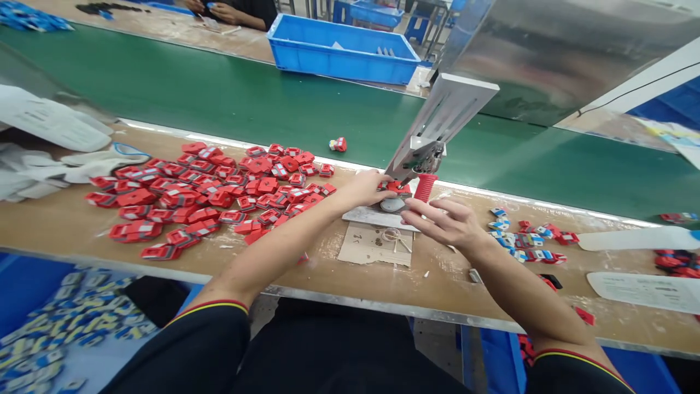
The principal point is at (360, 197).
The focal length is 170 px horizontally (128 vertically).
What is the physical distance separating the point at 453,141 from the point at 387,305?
1.051 metres

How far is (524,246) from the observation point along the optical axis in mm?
429

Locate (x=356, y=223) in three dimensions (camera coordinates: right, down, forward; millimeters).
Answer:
(-9, 81, 404)

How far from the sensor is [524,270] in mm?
247

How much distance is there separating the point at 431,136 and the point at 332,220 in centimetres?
23.7

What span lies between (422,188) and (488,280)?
8.90 inches

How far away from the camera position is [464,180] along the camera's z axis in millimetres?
1230

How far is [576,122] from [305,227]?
1.524m

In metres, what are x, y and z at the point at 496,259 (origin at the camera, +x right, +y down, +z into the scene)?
(0.198, 0.119, 0.248)

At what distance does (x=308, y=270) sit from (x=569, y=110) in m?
1.334

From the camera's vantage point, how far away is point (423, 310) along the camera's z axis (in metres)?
0.335

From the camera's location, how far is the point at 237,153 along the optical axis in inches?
18.71

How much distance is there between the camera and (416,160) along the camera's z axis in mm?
282

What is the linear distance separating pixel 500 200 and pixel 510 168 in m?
0.895

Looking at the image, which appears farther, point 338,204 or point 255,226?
point 255,226

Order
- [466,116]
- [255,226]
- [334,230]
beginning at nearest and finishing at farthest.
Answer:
[466,116]
[255,226]
[334,230]

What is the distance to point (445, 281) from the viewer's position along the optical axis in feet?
1.205

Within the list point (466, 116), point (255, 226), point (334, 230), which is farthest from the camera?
point (334, 230)

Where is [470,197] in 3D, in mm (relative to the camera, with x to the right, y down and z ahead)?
(319, -3, 494)

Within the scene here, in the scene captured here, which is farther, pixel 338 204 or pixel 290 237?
pixel 338 204

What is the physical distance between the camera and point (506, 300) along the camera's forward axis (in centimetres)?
25.9

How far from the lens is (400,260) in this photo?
0.370m

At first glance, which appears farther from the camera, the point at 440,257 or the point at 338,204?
the point at 440,257
